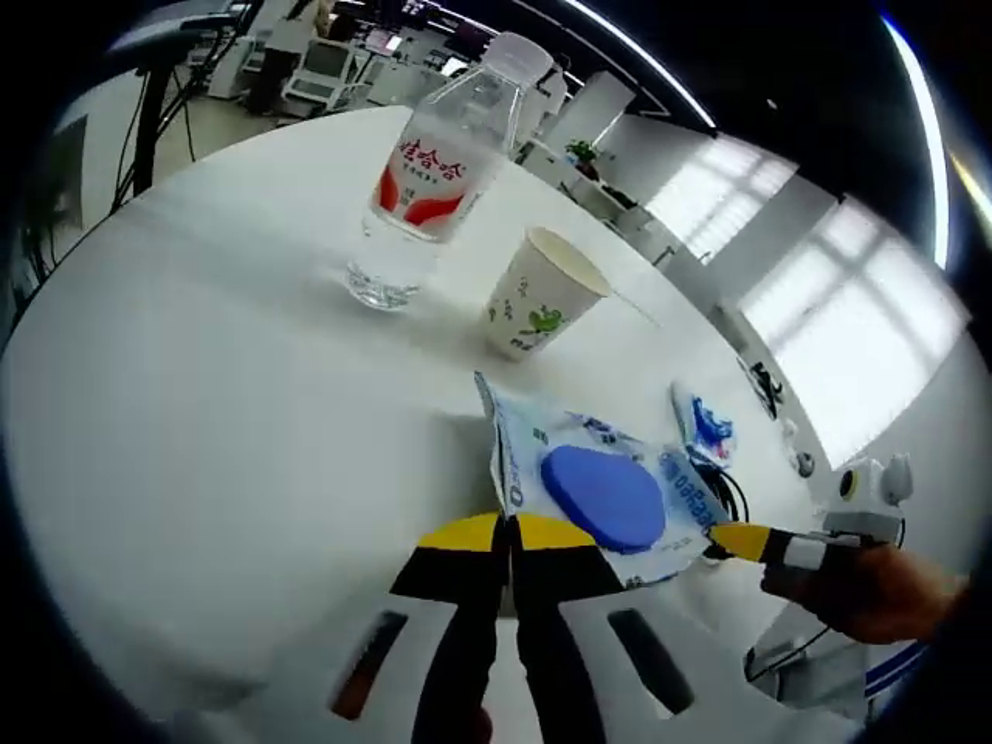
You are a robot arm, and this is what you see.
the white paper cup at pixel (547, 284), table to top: 3.3 in.
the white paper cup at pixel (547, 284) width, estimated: 2.2 in.
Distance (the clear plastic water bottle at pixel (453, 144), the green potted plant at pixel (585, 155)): 151.1 in.
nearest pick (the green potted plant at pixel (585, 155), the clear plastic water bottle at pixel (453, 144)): The clear plastic water bottle.
